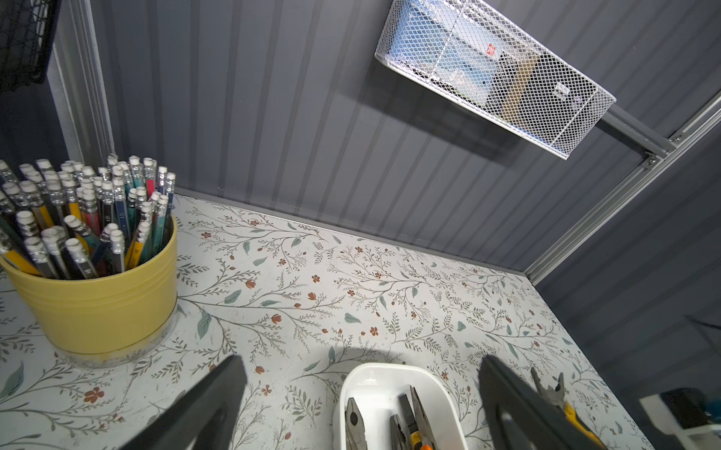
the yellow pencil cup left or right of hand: left
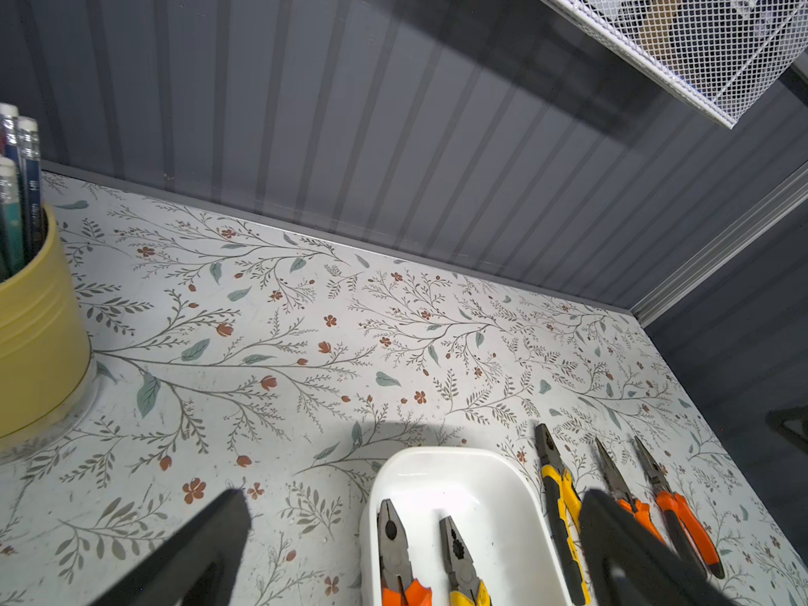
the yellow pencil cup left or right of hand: left
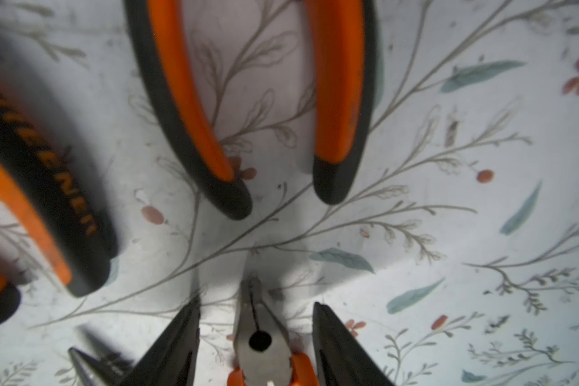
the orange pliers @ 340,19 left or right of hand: right
